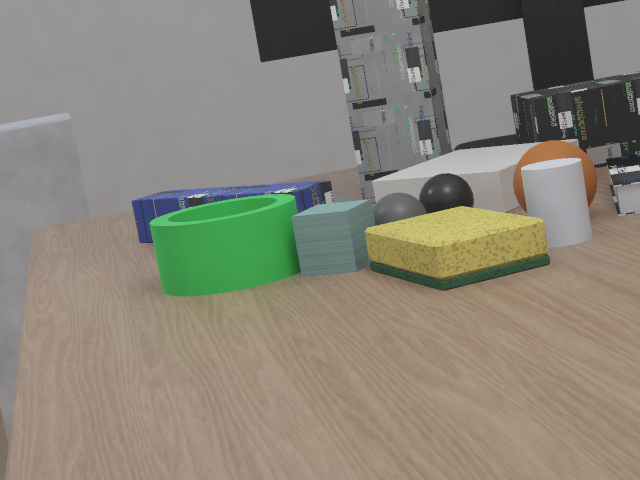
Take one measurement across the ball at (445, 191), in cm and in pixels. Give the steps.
True size ≈ 3.6 cm
Endpoints: (419, 195), (470, 188)
Apparent size = √((470 - 419)² + (195 - 188)²) = 51 px
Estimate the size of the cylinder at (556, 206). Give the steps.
True size ≈ 5.5 cm
Endpoints: (550, 160), (562, 245)
Apparent size = √((562 - 550)² + (245 - 160)²) = 86 px
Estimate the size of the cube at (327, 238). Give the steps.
True size ≈ 4.6 cm
Endpoints: (296, 242), (364, 235)
Apparent size = √((364 - 296)² + (242 - 235)²) = 68 px
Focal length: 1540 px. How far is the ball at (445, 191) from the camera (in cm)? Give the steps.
Depth = focal length · true size / apparent size = 1540 · 3.6 / 51 = 108.7 cm
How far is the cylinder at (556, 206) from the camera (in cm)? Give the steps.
Depth = focal length · true size / apparent size = 1540 · 5.5 / 86 = 98.5 cm
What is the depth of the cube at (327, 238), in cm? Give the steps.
Depth = focal length · true size / apparent size = 1540 · 4.6 / 68 = 104.2 cm
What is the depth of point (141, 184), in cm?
415.9
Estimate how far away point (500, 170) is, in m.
1.127
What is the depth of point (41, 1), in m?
4.003
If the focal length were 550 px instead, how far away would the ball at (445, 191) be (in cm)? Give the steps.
Depth = focal length · true size / apparent size = 550 · 3.6 / 51 = 38.8 cm
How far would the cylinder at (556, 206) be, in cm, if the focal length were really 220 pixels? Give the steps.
Depth = focal length · true size / apparent size = 220 · 5.5 / 86 = 14.1 cm
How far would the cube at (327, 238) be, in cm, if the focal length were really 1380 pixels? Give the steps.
Depth = focal length · true size / apparent size = 1380 · 4.6 / 68 = 93.4 cm
